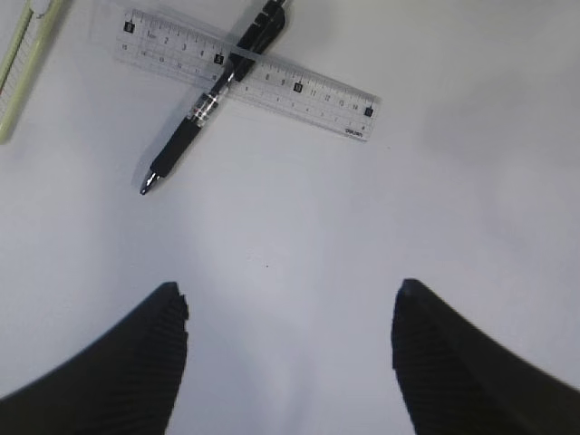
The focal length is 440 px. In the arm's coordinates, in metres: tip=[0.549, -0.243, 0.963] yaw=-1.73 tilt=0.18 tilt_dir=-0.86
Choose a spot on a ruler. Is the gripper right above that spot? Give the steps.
Ruler: pixel (166, 45)
Going straight down, the gripper lands at: (250, 164)
Gap right in the image ≈ -0.046 m
Gap up in the image ≈ 0.070 m
Image right, in the arm's axes = (cos(yaw), sin(yaw)) = (cos(-1.73), sin(-1.73)) = (-0.159, -0.987)
Image up, in the arm's axes = (-sin(yaw), cos(yaw)) = (0.987, -0.159)
Move = gap right × image right + gap up × image up = -0.046 × (-0.159, -0.987) + 0.070 × (0.987, -0.159) = (0.076, 0.034) m
Target = tip + move = (0.549, -0.243) + (0.076, 0.034) = (0.625, -0.209) m
Distance to move = √(0.076² + 0.034²) = 0.083 m
Lined up (within 0.02 m)? 0.083 ≥ 0.02, so no
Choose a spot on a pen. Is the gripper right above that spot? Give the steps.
Pen: pixel (266, 27)
Going straight down, the gripper lands at: (250, 164)
Gap right in the image ≈ 0.011 m
Gap up in the image ≈ 0.082 m
Image right, in the arm's axes = (cos(yaw), sin(yaw)) = (cos(-1.73), sin(-1.73)) = (-0.159, -0.987)
Image up, in the arm's axes = (-sin(yaw), cos(yaw)) = (0.987, -0.159)
Move = gap right × image right + gap up × image up = 0.011 × (-0.159, -0.987) + 0.082 × (0.987, -0.159) = (0.079, -0.024) m
Target = tip + move = (0.549, -0.243) + (0.079, -0.024) = (0.628, -0.267) m
Distance to move = √(0.079² + (-0.024)²) = 0.083 m
Lined up (within 0.02 m)? 0.083 ≥ 0.02, so no
